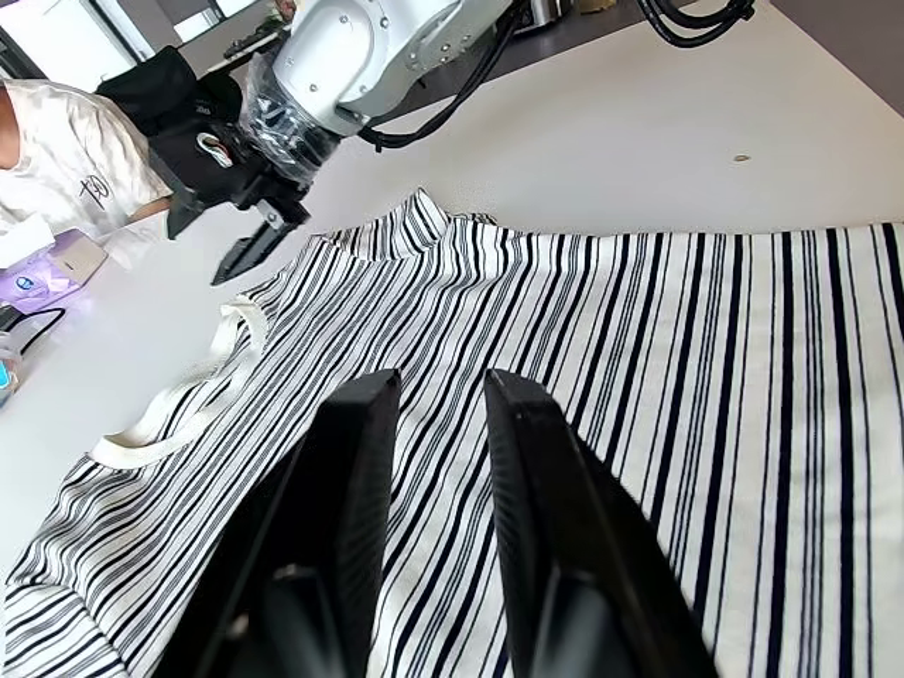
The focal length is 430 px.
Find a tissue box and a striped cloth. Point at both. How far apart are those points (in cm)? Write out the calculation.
Tissue box: pixel (54, 271), depth ≈ 65.7 cm
Striped cloth: pixel (726, 366), depth ≈ 19.3 cm
Gap in the image plane ≈ 75.4 cm
Depth gap = 65.7 - 19.3 = 46.4 cm
Distance = √(gap in the image plane² + depth gap²) = √(75.4² + 46.4²) = 88.5 cm
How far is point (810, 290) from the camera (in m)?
0.203
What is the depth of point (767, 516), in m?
0.149
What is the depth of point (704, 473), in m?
0.166
